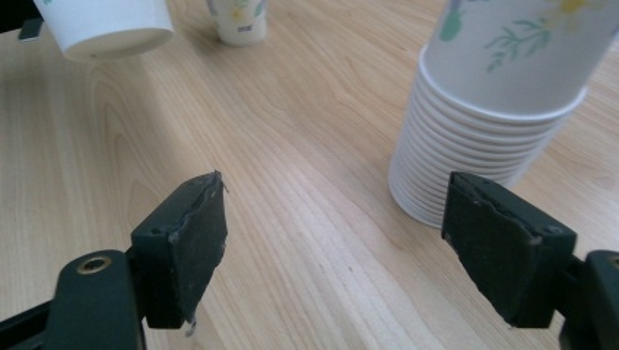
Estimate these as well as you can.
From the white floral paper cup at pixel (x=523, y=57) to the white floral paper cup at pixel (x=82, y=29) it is 19 centimeters.
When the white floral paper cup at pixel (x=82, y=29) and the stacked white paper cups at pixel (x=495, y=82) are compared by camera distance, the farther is the white floral paper cup.
